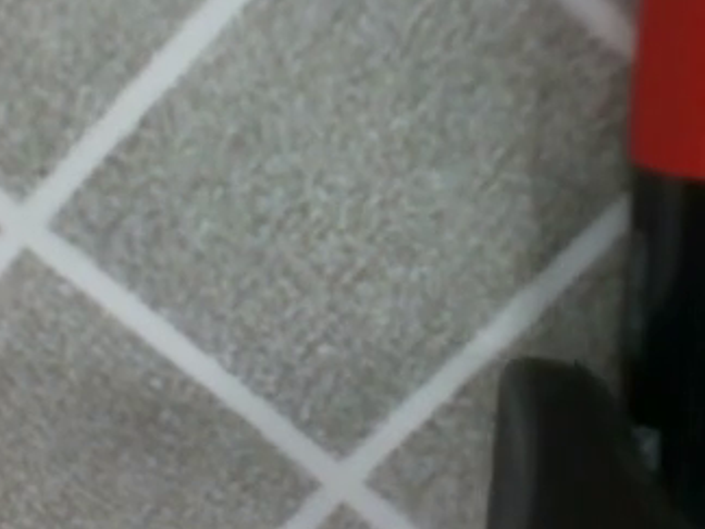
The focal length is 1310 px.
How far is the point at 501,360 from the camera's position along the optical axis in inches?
4.85

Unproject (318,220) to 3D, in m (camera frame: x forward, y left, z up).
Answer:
(0.117, 0.003, 0.004)

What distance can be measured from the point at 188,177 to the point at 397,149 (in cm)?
1.9

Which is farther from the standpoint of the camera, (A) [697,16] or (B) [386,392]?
(B) [386,392]

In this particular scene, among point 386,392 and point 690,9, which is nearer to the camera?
point 690,9

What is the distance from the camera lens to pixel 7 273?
0.118m

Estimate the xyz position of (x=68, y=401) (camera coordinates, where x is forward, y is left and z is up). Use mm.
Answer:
(123, 27, -13)

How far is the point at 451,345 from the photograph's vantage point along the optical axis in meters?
0.122

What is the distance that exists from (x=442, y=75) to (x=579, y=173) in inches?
0.59

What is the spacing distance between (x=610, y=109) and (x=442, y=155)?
0.048 feet

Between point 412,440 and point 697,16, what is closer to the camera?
point 697,16

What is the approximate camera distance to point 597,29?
113 millimetres

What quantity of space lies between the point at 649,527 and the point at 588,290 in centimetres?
3.3

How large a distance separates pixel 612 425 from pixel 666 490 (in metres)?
0.015

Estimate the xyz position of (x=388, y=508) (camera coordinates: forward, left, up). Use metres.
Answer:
(0.128, -0.003, -0.023)

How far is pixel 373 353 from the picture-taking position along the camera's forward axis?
0.122 metres

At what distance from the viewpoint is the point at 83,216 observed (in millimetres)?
116

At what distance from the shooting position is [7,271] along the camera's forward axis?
118 mm

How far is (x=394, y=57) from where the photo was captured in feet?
0.369

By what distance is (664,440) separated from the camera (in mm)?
117

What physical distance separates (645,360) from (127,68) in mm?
51
